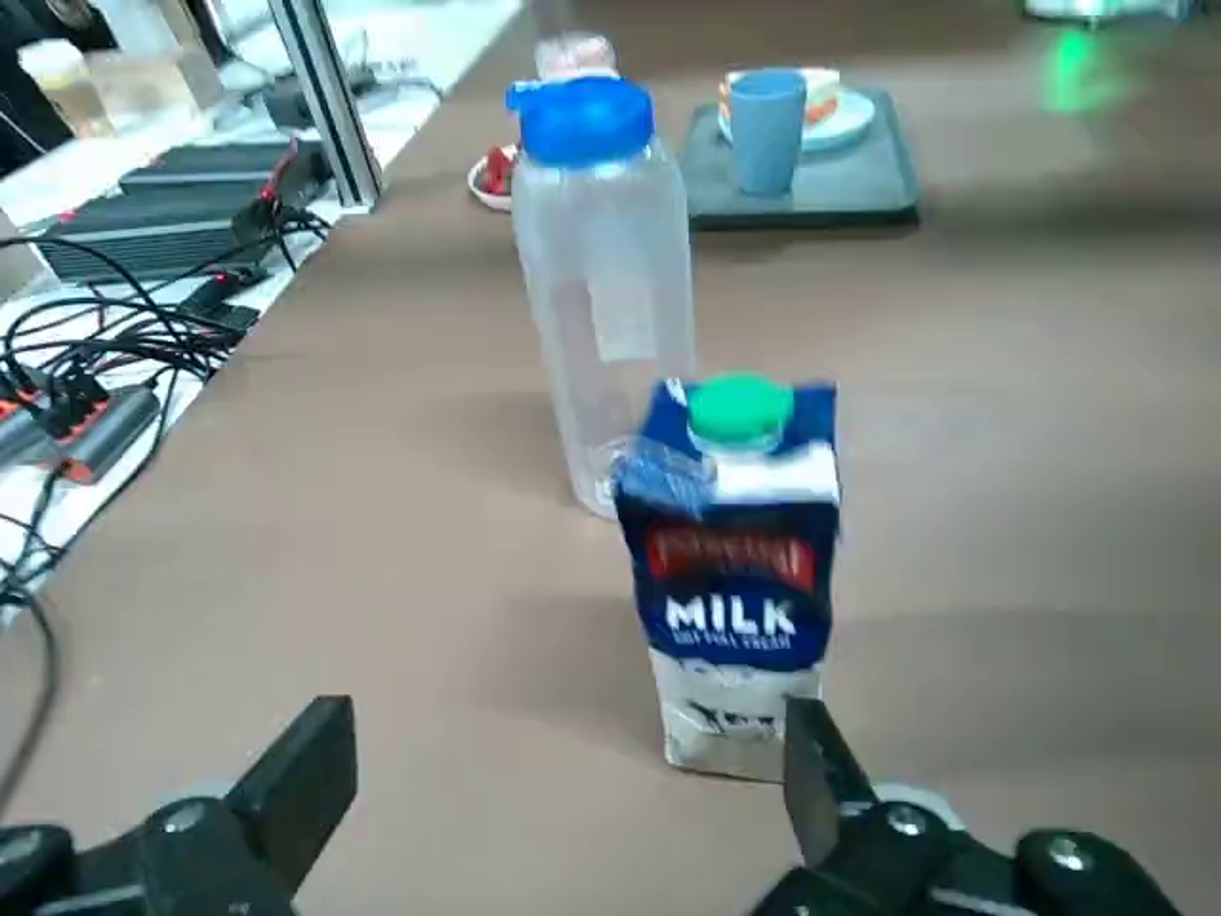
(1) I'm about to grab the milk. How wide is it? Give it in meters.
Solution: The estimated width of the milk is 0.070 m.
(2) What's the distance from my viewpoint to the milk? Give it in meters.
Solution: Looking through the camera, the milk is about 0.262 m away.
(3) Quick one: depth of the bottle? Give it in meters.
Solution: From the viewpoint of this photo, the bottle is 0.382 m away.
